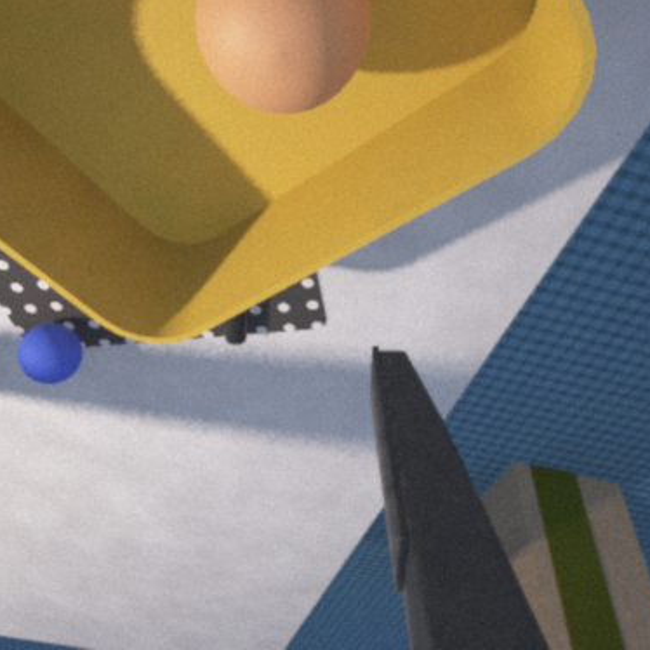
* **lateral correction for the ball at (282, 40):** Right 3.2 cm.
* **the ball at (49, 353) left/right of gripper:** Left.
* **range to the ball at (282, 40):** 21.2 cm.
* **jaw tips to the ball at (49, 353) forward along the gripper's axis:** 21.4 cm.
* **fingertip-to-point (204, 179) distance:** 22.7 cm.
